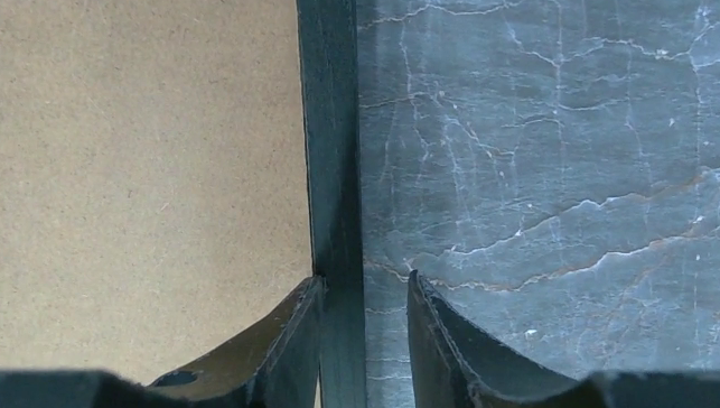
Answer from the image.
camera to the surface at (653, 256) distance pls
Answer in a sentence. From where the picture was taken, the surface at (653, 256) is about 16.7 centimeters away.
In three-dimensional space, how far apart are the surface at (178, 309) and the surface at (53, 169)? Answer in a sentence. The vector from the surface at (178, 309) to the surface at (53, 169) has a length of 5.5 centimeters.
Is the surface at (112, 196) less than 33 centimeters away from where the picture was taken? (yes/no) yes
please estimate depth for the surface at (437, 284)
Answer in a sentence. The distance between the lens and the surface at (437, 284) is 16.7 centimeters.
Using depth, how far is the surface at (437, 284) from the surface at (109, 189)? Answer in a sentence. A straight line from the surface at (437, 284) to the surface at (109, 189) would be 10.8 centimeters long.
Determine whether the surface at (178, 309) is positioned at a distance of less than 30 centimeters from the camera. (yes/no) yes
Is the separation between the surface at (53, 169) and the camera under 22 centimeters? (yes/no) yes
